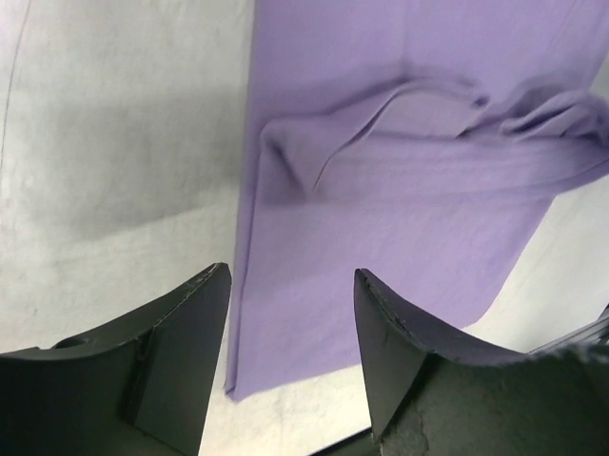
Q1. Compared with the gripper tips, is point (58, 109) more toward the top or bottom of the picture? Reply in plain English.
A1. Point (58, 109) is closer to the top edge than the gripper tips.

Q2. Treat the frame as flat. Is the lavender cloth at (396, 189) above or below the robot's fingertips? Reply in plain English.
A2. The lavender cloth at (396, 189) appears above the robot's fingertips in the frame.

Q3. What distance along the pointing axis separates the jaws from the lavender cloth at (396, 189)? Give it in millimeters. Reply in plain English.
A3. In the gripper's forward direction, the gap from the tips to the lavender cloth at (396, 189) measures 75 mm.

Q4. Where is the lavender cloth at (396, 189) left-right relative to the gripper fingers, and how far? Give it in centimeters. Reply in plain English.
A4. In the left-right direction, the lavender cloth at (396, 189) is displaced from the claw by 5.9 cm right.

